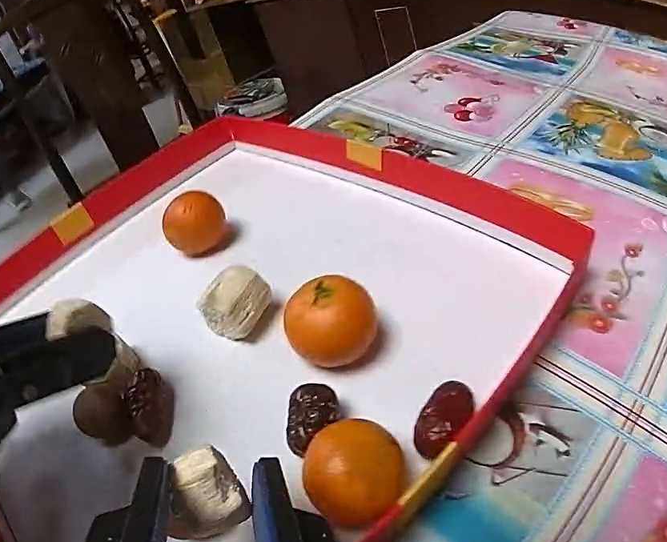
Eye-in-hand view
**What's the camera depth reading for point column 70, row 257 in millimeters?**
274 mm.

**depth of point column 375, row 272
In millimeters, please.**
222 mm.

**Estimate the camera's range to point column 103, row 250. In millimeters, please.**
277 mm.

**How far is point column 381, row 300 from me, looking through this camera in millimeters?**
208 mm.

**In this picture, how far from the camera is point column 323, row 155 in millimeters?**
286 mm.

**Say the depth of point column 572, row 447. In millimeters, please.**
148 mm.

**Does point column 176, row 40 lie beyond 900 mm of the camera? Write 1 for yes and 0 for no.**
1

